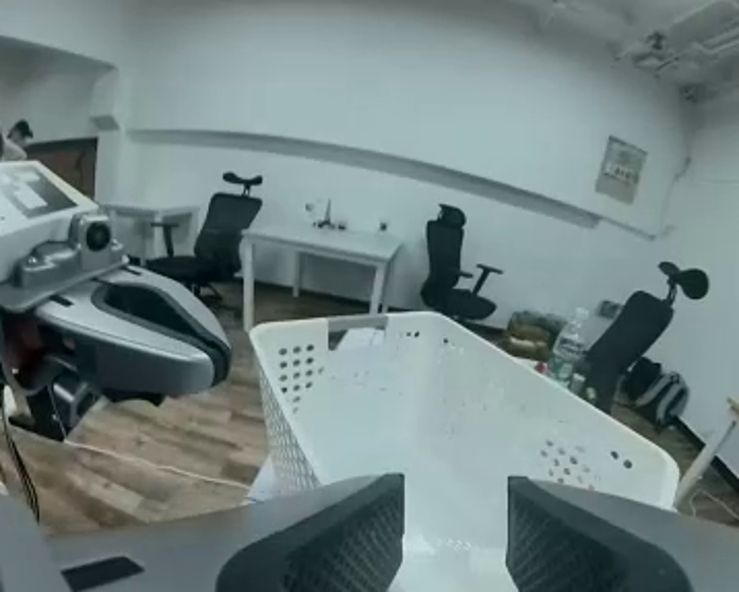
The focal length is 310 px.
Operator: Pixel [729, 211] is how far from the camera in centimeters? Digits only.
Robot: 146
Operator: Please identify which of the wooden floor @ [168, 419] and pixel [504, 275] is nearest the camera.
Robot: wooden floor @ [168, 419]
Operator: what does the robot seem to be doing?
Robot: it seems to be holding its open gripper over a white plastic basket, maybe to pick something up or drop something in, though the exact task isn't clear.
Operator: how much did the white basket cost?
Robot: can't tell from a photo
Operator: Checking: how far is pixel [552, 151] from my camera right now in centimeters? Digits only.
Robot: 233
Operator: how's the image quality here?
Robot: it's a bit soft and grainy, with a cool tint and wide-angle distortion.
